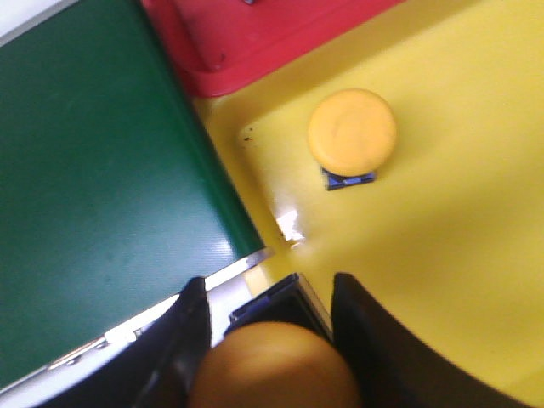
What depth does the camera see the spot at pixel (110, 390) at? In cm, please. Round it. roughly 7cm
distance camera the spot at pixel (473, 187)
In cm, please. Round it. roughly 24cm
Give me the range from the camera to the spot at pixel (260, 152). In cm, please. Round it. roughly 26cm
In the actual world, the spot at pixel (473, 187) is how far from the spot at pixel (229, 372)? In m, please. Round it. roughly 0.20m
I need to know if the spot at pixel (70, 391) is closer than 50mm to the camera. no
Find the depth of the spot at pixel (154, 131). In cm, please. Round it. roughly 20cm
